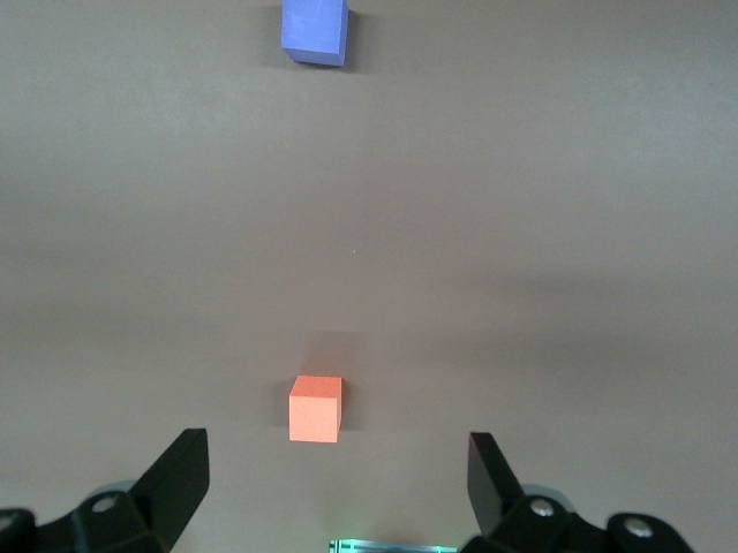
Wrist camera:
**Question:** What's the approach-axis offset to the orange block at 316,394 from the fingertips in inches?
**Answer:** 15 inches

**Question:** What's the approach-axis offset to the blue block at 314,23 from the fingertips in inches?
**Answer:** 12 inches

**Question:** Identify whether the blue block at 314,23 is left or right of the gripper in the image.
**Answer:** Left

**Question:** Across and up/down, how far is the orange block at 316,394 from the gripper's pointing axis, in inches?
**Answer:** 2 inches to the left, 5 inches down

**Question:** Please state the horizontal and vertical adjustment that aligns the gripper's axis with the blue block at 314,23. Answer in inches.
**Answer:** 2 inches to the left, 11 inches up

